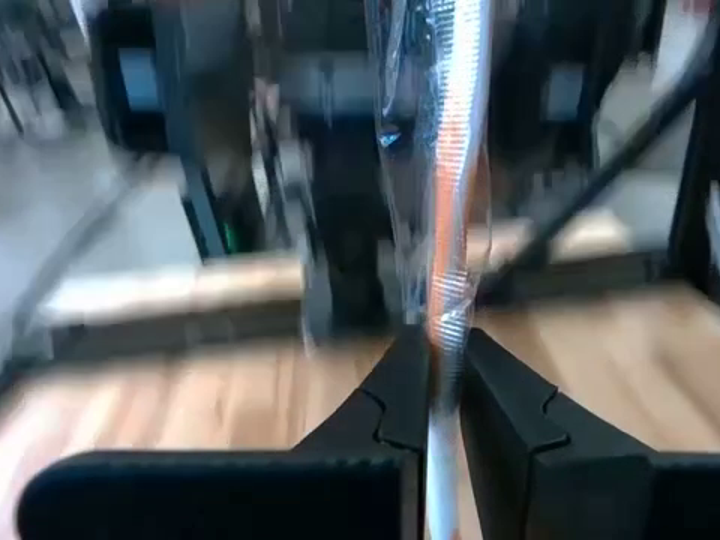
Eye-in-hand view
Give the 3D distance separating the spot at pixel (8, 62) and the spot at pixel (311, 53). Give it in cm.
about 581.9 cm

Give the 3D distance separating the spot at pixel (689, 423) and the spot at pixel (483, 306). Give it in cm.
about 22.0 cm

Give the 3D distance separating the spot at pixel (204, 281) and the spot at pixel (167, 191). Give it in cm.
about 331.0 cm

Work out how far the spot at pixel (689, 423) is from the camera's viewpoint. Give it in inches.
about 14.2 in

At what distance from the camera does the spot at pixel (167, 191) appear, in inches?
about 144.7 in

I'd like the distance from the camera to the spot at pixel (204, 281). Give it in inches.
about 25.5 in

